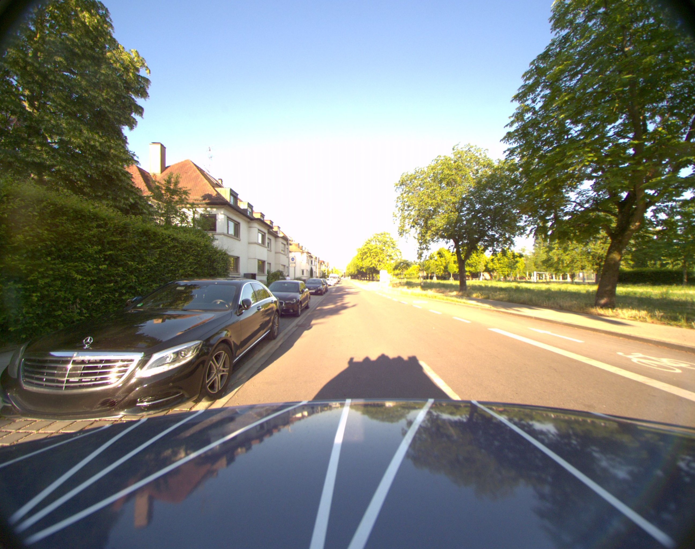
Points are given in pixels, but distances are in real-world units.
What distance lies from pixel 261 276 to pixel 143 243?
1796 cm

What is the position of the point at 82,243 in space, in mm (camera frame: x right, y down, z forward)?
(-5664, -721, 5188)

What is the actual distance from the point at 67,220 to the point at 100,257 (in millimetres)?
1005

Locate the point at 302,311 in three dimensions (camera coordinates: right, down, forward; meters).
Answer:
(-1.98, 1.43, 10.30)

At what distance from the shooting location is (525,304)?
11.4 meters

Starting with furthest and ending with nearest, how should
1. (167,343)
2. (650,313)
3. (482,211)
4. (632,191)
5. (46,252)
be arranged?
(482,211), (650,313), (632,191), (46,252), (167,343)

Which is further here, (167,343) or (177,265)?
(177,265)

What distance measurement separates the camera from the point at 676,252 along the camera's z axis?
951 inches

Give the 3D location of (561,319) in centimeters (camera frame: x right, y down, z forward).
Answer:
(706, 140, 812)

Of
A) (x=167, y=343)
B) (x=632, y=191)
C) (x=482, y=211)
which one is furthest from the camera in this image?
(x=482, y=211)

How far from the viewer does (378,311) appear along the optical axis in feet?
37.8

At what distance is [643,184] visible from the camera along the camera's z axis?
24.2ft

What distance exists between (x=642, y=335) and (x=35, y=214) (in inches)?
514

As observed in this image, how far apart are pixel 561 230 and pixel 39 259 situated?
44.5ft

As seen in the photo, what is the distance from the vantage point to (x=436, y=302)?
14.6m

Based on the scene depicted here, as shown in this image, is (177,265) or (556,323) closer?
(556,323)

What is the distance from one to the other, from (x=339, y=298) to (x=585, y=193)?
588 inches

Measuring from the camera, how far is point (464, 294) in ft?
55.6

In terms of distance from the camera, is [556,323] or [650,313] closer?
[556,323]

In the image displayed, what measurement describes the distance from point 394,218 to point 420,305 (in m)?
8.93

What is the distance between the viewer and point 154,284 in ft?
24.7

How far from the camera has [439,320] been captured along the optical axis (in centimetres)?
890

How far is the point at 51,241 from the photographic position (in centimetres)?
475
